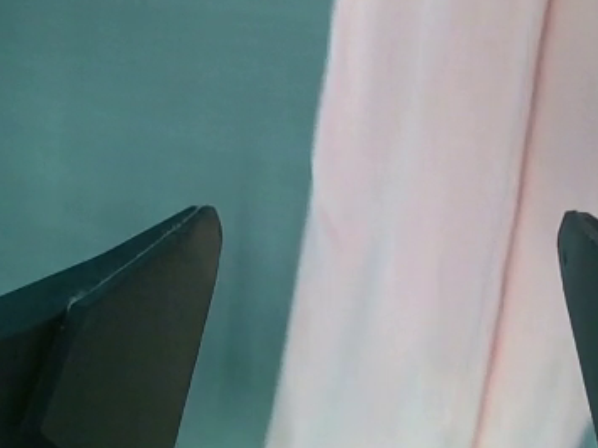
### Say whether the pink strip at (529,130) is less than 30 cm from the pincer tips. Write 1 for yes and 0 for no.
1

